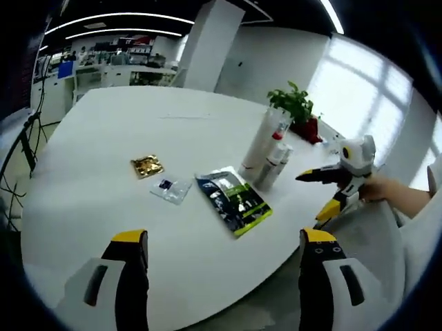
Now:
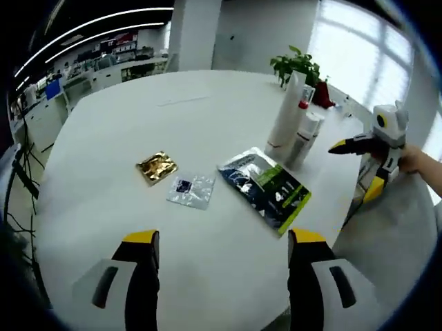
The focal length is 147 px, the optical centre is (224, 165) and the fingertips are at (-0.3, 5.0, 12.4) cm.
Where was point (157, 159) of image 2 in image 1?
[149, 160]
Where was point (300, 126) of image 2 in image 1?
[271, 153]
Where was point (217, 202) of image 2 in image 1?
[190, 202]
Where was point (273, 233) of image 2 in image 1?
[231, 235]
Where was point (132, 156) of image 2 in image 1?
[128, 153]
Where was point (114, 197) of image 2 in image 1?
[107, 181]
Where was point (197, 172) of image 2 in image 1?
[178, 176]
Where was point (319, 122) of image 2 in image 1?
[287, 151]
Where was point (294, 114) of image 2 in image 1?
[267, 143]
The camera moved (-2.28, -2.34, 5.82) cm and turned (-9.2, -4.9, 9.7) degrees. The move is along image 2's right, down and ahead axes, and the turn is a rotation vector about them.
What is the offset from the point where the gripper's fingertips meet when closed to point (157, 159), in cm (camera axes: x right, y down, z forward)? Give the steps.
Same point in image 1: (149, 160)
Lens distortion: too large to triangulate
Estimated depth ≈ 26.1 cm
Right of the camera ≈ -12.7 cm
Down from the camera ≈ -1.1 cm
From the fingertips = (right, down, depth) - fingertips = (-12.7, -1.1, 26.1) - (-0.3, 5.0, 12.4) = (-12.4, -6.1, 13.7) cm
Would the fingertips close on that exact spot? no
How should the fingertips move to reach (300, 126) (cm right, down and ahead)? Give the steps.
Same point in image 1: (271, 153)
Lens distortion: too large to triangulate
Estimated depth ≈ 24.0 cm
Right of the camera ≈ 14.3 cm
Down from the camera ≈ -7.3 cm
From the fingertips = (right, down, depth) - fingertips = (14.3, -7.3, 24.0) - (-0.3, 5.0, 12.4) = (14.6, -12.3, 11.6) cm
Would the fingertips close on that exact spot? no
